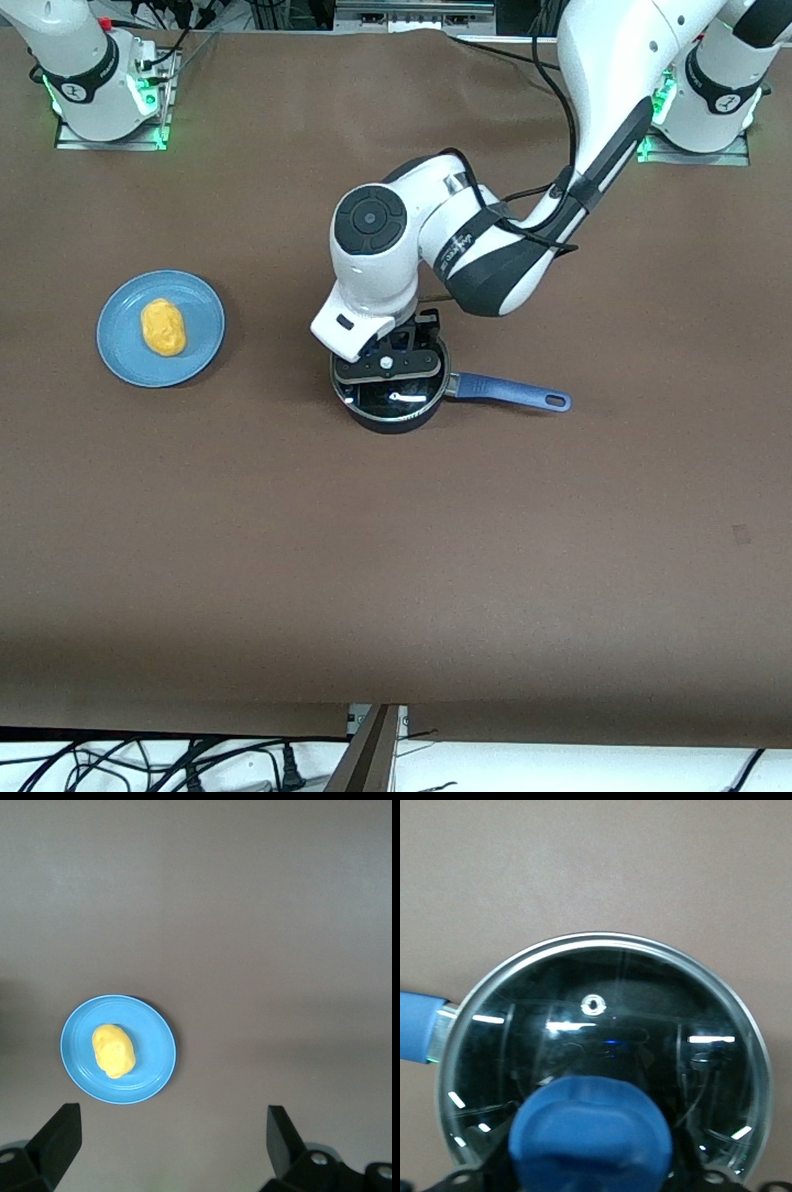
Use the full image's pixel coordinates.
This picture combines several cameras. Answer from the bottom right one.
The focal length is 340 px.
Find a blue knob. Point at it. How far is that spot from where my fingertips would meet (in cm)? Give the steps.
Where the fingertips would meet: pixel (600, 1141), depth: about 16.4 cm
Blue knob: pixel (591, 1149), depth: about 12.0 cm
Ahead = object depth - fingertip depth = 12.0 - 16.4 = -4.4 cm
Right of the fingertips: about 0.0 cm
Down from the fingertips: about -1.4 cm
Straight-line distance = sqrt(ahead^2 + right^2 + down^2) = sqrt((-4.4)^2 + 0.0^2 + (-1.4)^2) = 4.6 cm
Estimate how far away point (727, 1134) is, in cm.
17.9
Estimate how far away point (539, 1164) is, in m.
0.121
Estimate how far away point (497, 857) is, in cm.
23.9
